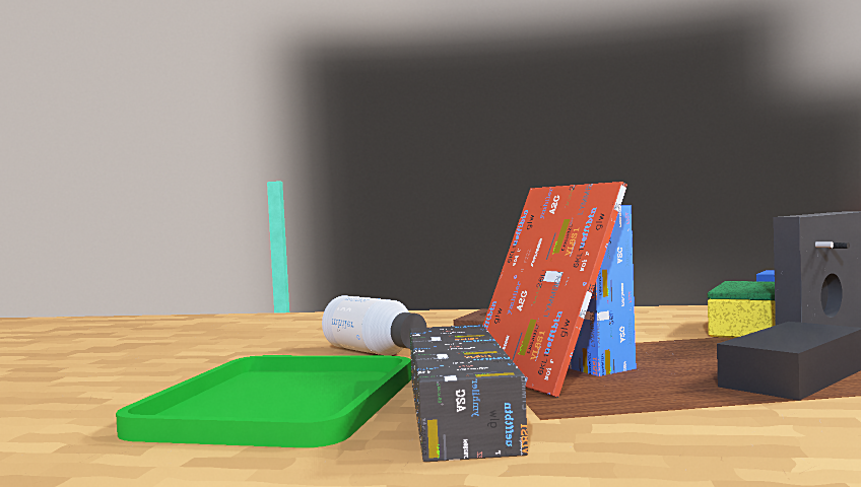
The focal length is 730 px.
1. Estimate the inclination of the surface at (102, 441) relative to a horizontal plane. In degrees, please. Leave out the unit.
0
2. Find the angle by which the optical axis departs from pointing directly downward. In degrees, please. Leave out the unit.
87
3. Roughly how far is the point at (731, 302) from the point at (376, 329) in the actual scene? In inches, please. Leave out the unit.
12.2
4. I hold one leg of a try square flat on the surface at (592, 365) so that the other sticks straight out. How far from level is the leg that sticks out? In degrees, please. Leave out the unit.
0
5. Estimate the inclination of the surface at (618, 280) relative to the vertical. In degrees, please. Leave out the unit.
0
